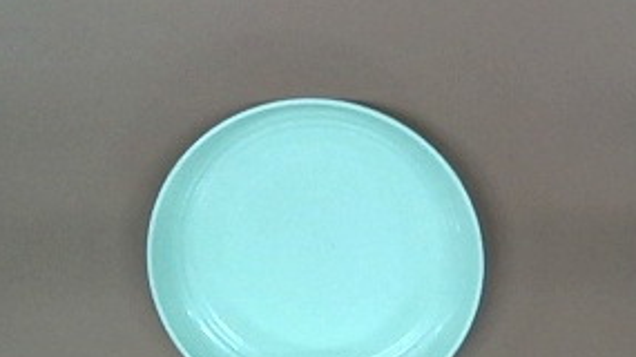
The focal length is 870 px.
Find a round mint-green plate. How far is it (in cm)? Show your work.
Pixel: (313, 233)
Edge pixels: (148, 258), (483, 258)
Size in the image = 483 − 148 = 335 px
Physical size ≈ 19.7 cm
Distance from the camera = focal length × physical size ÷ size in the image = 870 × 19.7 ÷ 335 = 51.2 cm
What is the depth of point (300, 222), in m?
0.52
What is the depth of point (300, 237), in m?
0.52
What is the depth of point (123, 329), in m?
0.55
